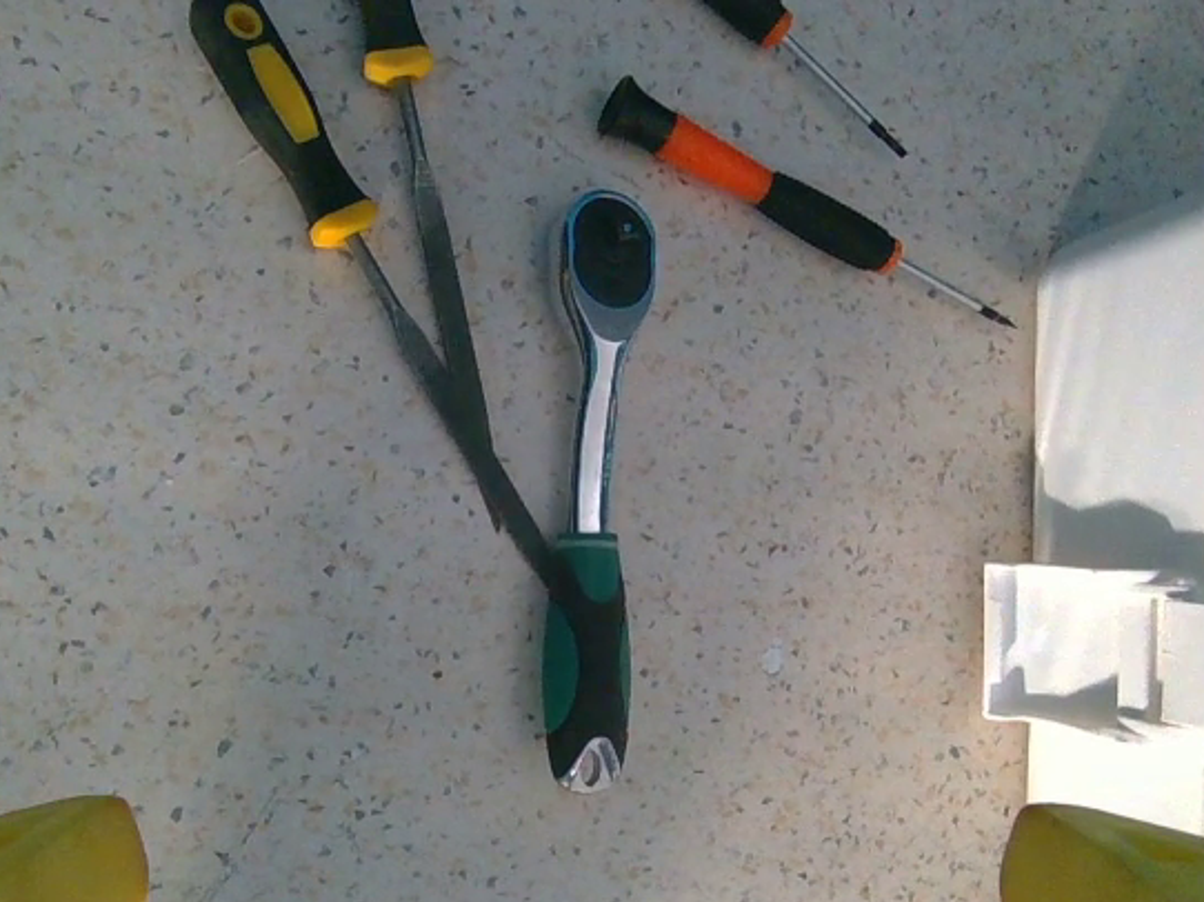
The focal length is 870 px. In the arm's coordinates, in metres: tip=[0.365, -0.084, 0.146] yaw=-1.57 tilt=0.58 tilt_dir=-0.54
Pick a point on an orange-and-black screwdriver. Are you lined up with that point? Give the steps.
Orange-and-black screwdriver: at (780, 201)
Going straight down, the gripper lands at: (402, 676)
Offset right in the picture ~ 0.101 m
Offset up in the picture ~ 0.129 m
Picture right, in the arm's axes = (cos(yaw), sin(yaw)) = (cos(-1.57), sin(-1.57)) = (0.001, -1.000)
Picture up, in the arm's axes = (-sin(yaw), cos(yaw)) = (1.000, 0.001)
Move = offset right * picture right + offset up * picture up = 0.101 * (0.001, -1.000) + 0.129 * (1.000, 0.001) = (0.129, -0.101) m
Target = tip + move = (0.365, -0.084) + (0.129, -0.101) = (0.494, -0.185) m
Distance to move = sqrt(0.129**2 + (-0.101)**2) = 0.164 m
Lined up (within 0.02 m)? 0.164 >= 0.02, so no
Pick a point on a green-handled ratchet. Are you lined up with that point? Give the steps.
Green-handled ratchet: at (585, 645)
Going straight down, the gripper lands at: (402, 676)
Offset right in the picture ~ 0.043 m
Offset up in the picture ~ 0.009 m
Picture right, in the arm's axes = (cos(yaw), sin(yaw)) = (cos(-1.57), sin(-1.57)) = (0.001, -1.000)
Picture up, in the arm's axes = (-sin(yaw), cos(yaw)) = (1.000, 0.001)
Move = offset right * picture right + offset up * picture up = 0.043 * (0.001, -1.000) + 0.009 * (1.000, 0.001) = (0.009, -0.043) m
Target = tip + move = (0.365, -0.084) + (0.009, -0.043) = (0.374, -0.127) m
Distance to move = sqrt(0.009**2 + (-0.043)**2) = 0.044 m
Lined up (within 0.02 m)? 0.044 >= 0.02, so no
